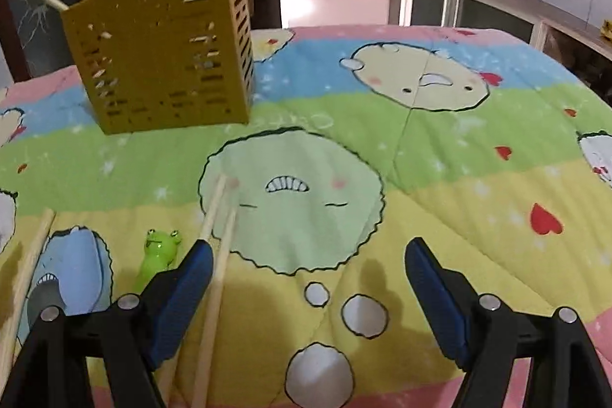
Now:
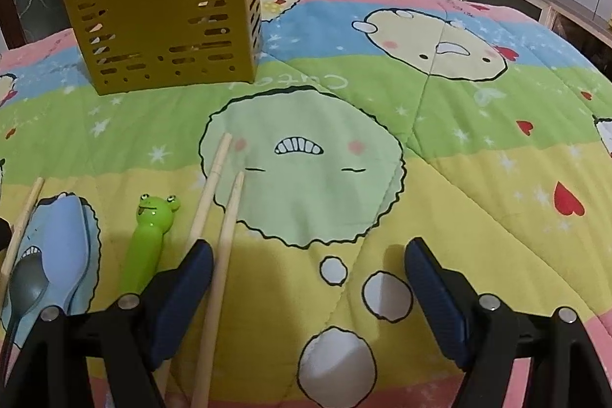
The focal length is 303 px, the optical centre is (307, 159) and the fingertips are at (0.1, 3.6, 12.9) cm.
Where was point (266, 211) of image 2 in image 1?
[258, 243]
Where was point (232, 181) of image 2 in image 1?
[227, 215]
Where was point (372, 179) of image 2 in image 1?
[353, 212]
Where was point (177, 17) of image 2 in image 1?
[175, 65]
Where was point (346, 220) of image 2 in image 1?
[328, 250]
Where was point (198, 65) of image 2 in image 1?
[196, 109]
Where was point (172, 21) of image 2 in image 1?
[170, 68]
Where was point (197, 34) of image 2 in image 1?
[194, 80]
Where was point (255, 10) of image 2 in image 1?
[246, 55]
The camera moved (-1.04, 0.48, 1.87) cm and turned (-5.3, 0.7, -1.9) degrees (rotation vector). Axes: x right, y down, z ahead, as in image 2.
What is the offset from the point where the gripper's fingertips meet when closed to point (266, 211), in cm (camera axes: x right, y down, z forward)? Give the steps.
Same point in image 1: (258, 243)
Lens distortion: too large to triangulate
Depth by eye ~ 13.9 cm
Right of the camera = (x - centre x) * depth / focal length = (266 - 307) * 13.9 / 303 = -1.9 cm
Down from the camera = (y - centre y) * depth / focal length = (211 - 159) * 13.9 / 303 = 2.4 cm
Offset = (right, down, depth) - fingertips = (-1.9, 2.4, 13.9) - (0.1, 3.6, 12.9) = (-2.0, -1.2, 1.0) cm
Would closing now pinch that exact spot? maybe
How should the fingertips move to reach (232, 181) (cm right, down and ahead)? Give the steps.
Same point in image 1: (227, 215)
Lens distortion: small
With the camera's turn undone = (227, 215) rotated by (5.3, -0.7, 1.9) degrees = (223, 184)
Disparity in x = 223 - 232 = -9 px, too small to triangulate
Depth by eye ~ 15.1 cm
Right of the camera = (x - centre x) * depth / focal length = (232 - 307) * 15.1 / 303 = -3.7 cm
Down from the camera = (y - centre y) * depth / focal length = (181 - 159) * 15.1 / 303 = 1.1 cm
Offset = (right, down, depth) - fingertips = (-3.7, 1.1, 15.1) - (0.1, 3.6, 12.9) = (-3.8, -2.5, 2.2) cm
Would closing now pinch that exact spot? no
